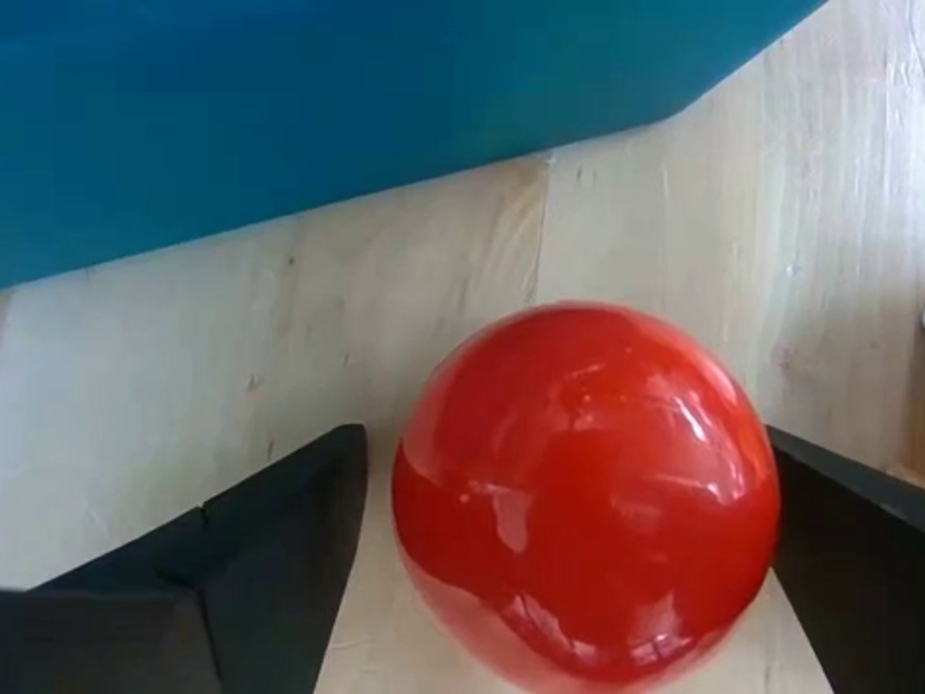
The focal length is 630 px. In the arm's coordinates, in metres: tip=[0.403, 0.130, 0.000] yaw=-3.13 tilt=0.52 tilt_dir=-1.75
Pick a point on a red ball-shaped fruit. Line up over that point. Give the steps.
Red ball-shaped fruit: at (582, 494)
Where the gripper would land: (572, 453)
Offset right in the picture: about -0.006 m
Offset up in the picture: about -0.004 m
Picture right, in the arm's axes = (cos(yaw), sin(yaw)) = (cos(-3.13), sin(-3.13)) = (-1.000, -0.012)
Picture up, in the arm's axes = (-sin(yaw), cos(yaw)) = (0.012, -1.000)
Move = offset right * picture right + offset up * picture up = -0.006 * (-1.000, -0.012) + (-0.004) * (0.012, -1.000) = (0.006, 0.004) m
New position = tip + move = (0.403, 0.130) + (0.006, 0.004) = (0.409, 0.134) m
Distance to move = sqrt(0.006^2 + 0.004^2) = 0.007 m
Lined up before the move (within 0.02 m)? 0.007 < 0.02, so yes
